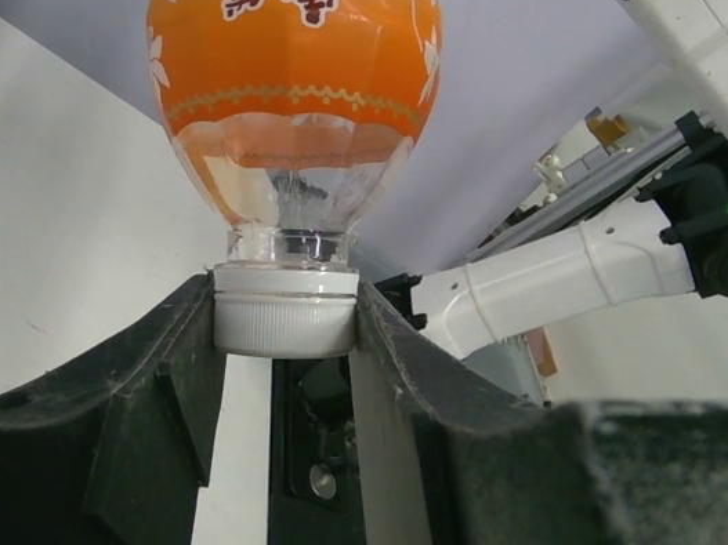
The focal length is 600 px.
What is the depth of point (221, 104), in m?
0.110
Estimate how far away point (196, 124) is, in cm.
11.5
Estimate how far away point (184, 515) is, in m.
0.103
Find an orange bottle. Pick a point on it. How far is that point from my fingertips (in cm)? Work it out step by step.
Where the fingertips would meet: pixel (286, 287), depth ≈ 14.9 cm
Orange bottle: pixel (294, 13), depth ≈ 10.2 cm
Ahead = object depth − fingertip depth = 10.2 − 14.9 = -4.7 cm
Right of the fingertips ≈ 0.3 cm
Down from the fingertips ≈ -5.2 cm
Straight-line distance = √(ahead² + right² + down²) = √((-4.7)² + 0.3² + (-5.2)²) = 7.0 cm
